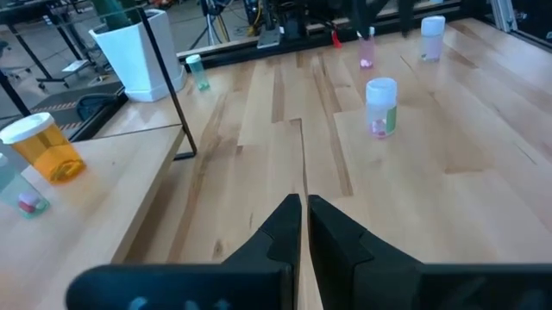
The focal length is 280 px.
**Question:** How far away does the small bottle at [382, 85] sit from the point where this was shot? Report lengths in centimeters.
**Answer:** It's roughly 29.6 cm from the lens.

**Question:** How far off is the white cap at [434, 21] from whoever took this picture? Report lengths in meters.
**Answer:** Its depth is about 0.423 m.

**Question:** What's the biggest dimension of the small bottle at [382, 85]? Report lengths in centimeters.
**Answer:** Around 6.8 cm, longest side.

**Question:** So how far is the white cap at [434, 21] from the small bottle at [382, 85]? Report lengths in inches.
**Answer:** Looks like 8.8 in.

